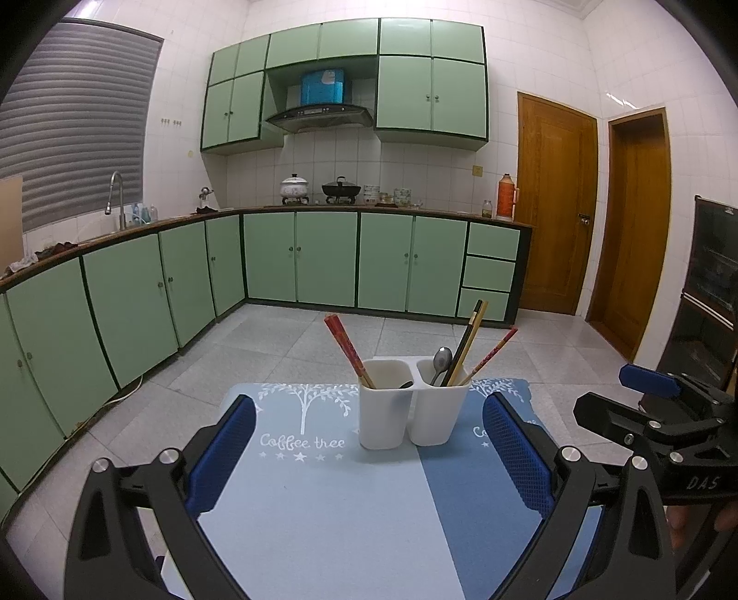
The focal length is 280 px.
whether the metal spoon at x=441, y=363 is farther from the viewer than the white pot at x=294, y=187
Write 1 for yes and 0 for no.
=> 0
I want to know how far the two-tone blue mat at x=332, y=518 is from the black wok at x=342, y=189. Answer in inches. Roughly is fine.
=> approx. 81 inches
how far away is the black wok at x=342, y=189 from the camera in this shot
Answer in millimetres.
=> approx. 1956 millimetres
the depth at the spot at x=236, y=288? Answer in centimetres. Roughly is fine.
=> approx. 205 centimetres
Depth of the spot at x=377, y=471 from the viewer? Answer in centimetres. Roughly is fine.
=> approx. 35 centimetres
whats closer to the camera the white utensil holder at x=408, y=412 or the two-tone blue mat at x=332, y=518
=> the two-tone blue mat
